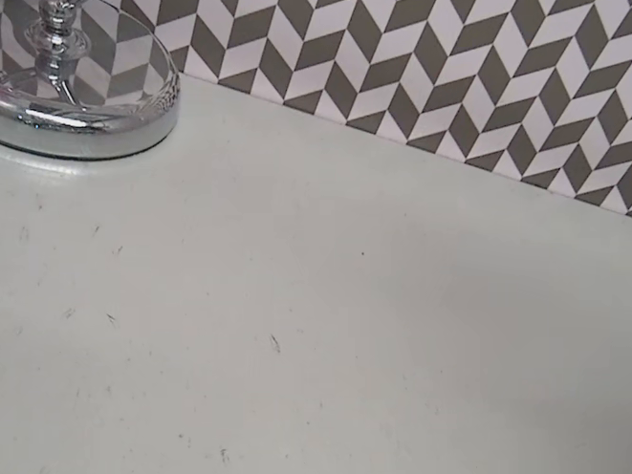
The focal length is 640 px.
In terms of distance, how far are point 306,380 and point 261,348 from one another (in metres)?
0.024

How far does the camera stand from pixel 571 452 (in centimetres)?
32.0

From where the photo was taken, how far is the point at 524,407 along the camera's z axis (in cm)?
33.1

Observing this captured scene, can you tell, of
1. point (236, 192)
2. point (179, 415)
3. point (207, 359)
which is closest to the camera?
point (179, 415)

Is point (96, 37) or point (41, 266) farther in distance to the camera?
point (96, 37)

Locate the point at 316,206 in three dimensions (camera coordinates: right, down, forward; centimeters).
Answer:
(-0.1, -1.3, 39.6)

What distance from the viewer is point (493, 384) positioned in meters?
0.336

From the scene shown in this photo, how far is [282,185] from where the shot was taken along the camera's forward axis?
0.398 metres

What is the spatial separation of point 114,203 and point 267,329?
100mm

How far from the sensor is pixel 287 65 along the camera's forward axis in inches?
18.71

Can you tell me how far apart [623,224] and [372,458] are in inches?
13.76

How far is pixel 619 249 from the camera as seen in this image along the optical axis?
19.76 inches

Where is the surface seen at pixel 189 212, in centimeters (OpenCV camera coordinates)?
(-6.7, -1.0, 34.3)

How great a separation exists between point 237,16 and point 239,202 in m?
0.144

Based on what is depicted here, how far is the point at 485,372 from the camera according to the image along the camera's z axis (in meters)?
0.340

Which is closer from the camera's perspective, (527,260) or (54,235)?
(54,235)

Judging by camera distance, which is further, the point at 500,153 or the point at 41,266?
the point at 500,153

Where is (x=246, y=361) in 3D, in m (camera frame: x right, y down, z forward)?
(-0.030, 0.053, 0.279)

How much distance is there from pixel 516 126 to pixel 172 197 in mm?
281

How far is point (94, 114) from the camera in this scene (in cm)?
33.8

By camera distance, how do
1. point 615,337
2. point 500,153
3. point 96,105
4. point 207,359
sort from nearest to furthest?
point 207,359
point 96,105
point 615,337
point 500,153

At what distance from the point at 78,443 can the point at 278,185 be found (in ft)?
0.704

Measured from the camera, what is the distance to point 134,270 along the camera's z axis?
294 millimetres
